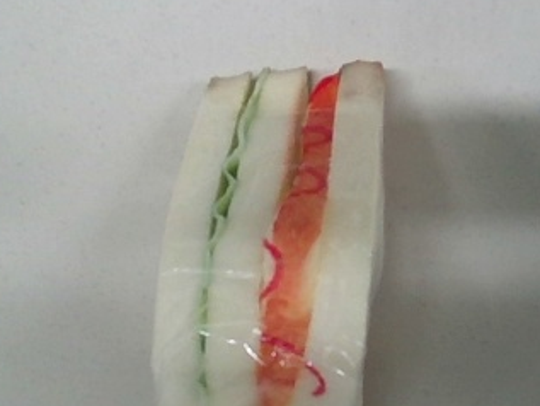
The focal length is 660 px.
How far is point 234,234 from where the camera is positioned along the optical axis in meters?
0.154

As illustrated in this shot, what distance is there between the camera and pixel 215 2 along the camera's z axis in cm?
19.0

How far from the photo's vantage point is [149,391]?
228mm

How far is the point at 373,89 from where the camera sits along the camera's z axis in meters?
0.174

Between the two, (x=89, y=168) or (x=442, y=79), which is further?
(x=89, y=168)

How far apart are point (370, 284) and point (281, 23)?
8.3cm

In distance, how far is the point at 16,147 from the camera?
0.697 ft

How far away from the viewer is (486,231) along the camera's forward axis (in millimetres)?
192

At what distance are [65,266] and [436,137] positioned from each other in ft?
0.414

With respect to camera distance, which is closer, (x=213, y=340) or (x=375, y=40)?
(x=213, y=340)

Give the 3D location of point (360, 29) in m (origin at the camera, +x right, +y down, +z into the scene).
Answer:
(0.025, -0.048, 0.185)

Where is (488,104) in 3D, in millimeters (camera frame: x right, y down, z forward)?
(61, -27, 183)

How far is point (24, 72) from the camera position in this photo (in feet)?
0.674

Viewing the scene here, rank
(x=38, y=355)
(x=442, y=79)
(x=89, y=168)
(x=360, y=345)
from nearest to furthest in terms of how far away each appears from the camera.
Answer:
(x=360, y=345) < (x=442, y=79) < (x=89, y=168) < (x=38, y=355)

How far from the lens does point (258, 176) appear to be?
0.536 ft

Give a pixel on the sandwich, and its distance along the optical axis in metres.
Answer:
(276, 249), 0.149 metres

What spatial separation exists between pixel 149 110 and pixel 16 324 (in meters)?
0.091

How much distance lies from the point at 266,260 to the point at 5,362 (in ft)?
0.441
